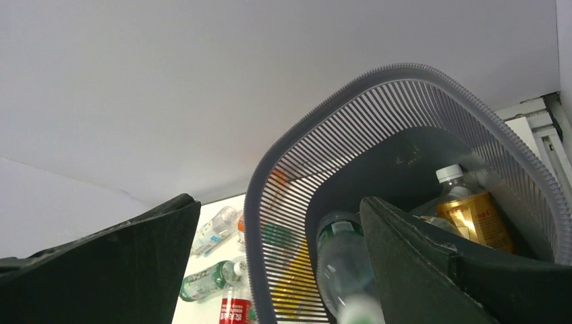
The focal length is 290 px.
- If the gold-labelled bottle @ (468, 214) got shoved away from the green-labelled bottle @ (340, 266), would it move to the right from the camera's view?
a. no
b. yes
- b.
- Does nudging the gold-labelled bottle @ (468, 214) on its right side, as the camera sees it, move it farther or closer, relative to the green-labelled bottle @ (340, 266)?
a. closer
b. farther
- a.
